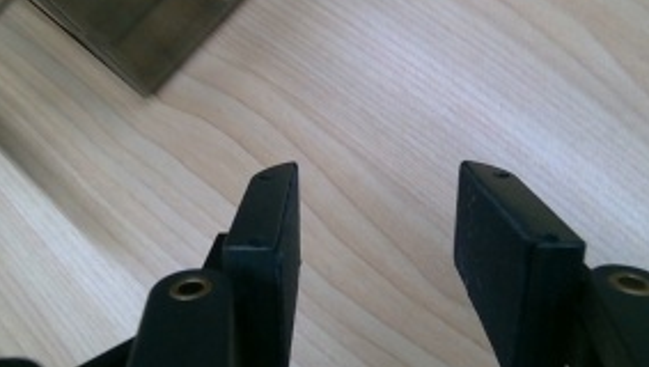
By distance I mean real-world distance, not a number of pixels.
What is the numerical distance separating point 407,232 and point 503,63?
0.249ft

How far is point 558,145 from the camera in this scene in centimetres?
17.9

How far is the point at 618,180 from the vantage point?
0.174 m

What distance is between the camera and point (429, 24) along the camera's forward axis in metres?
0.196

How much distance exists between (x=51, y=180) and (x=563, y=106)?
199 millimetres

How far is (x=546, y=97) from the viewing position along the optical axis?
0.602 ft

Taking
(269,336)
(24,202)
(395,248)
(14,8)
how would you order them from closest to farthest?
(269,336) → (395,248) → (24,202) → (14,8)

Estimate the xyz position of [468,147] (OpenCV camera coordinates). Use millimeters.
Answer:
(53, -13, 183)

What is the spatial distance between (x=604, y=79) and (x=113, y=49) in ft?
0.584

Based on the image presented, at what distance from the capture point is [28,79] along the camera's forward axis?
0.694 feet

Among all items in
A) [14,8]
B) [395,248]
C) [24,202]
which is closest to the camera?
[395,248]

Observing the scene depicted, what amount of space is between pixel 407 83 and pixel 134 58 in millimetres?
102

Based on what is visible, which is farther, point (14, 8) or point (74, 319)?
point (14, 8)

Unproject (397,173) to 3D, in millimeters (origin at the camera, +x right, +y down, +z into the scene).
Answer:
(27, -4, 184)

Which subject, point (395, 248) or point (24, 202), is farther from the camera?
point (24, 202)

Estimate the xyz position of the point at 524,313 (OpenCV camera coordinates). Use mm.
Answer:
(29, 19, 72)

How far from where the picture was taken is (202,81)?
20.2cm

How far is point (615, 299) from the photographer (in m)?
0.064

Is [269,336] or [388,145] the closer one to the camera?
[269,336]

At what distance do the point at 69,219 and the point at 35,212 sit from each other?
0.015m

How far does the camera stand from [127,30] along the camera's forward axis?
171mm

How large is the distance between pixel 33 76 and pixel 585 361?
8.87 inches

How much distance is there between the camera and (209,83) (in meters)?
0.201
